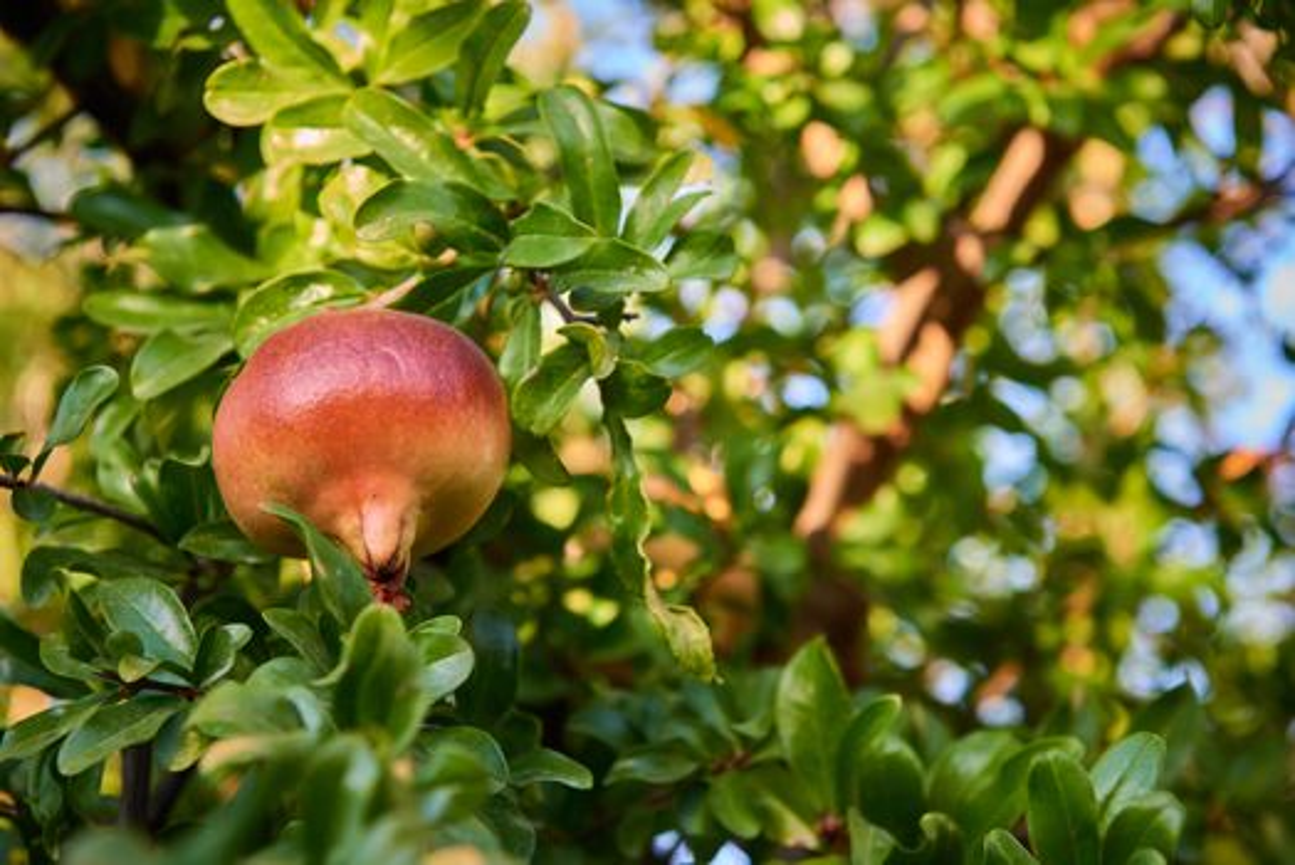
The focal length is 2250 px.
[request] Determine the length of the green leaf at <636, 562>. Use inches.
[reply] 3.4
[request] open gripper how much for the pomegranate at <364, 438> (inches)?
[reply] 3.0
[request] How long would the narrow oval leaf at <814, 717> be if I held it up to a ruler (inches)?
[reply] 2.0
[request] What's the depth of the green leaf at <636, 562> in this frame (inches)?
[reply] 24.7
[request] I'm curious how wide the narrow oval leaf at <814, 717> is. Use inches.
[reply] 0.9
[request] Depth check: which is nearer the camera, the narrow oval leaf at <814, 717> or the pomegranate at <364, 438>?
[reply] pomegranate
